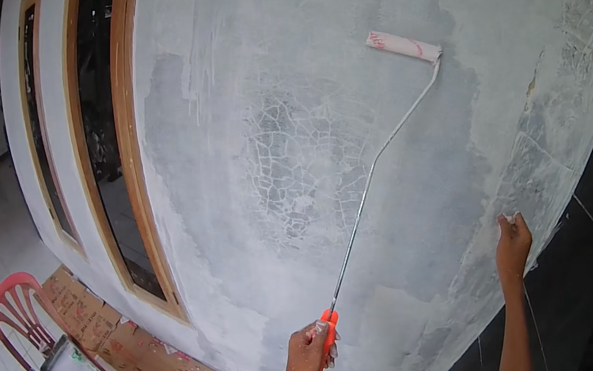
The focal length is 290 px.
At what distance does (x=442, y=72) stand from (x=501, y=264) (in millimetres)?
327

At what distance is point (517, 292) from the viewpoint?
339 mm

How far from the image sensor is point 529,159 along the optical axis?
40.1 cm

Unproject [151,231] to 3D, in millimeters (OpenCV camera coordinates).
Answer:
(-509, 153, 916)

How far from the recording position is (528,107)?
36.5cm

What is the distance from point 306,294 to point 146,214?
0.571m

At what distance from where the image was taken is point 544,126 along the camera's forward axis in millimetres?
364

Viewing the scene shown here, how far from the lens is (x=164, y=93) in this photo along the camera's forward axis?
0.613 metres

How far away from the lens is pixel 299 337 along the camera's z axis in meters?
0.402

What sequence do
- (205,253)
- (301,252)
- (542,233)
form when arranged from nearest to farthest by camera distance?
(542,233) < (301,252) < (205,253)

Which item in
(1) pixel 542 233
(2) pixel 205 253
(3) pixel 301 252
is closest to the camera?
(1) pixel 542 233

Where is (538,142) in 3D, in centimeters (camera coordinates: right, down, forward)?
(42.1, -8.1, 38.1)

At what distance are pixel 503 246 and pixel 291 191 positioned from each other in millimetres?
423

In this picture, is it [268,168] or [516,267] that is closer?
[516,267]

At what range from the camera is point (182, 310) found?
1145mm

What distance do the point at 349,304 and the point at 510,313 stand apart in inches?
17.86

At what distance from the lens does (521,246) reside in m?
0.354

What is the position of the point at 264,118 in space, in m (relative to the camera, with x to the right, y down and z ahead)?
(-0.065, -0.128, 0.554)

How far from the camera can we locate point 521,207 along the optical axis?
44.9cm

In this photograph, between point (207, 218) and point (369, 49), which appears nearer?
point (369, 49)

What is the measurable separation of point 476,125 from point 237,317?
966mm

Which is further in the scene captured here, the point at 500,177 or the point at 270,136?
the point at 270,136

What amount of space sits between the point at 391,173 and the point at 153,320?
1567 millimetres
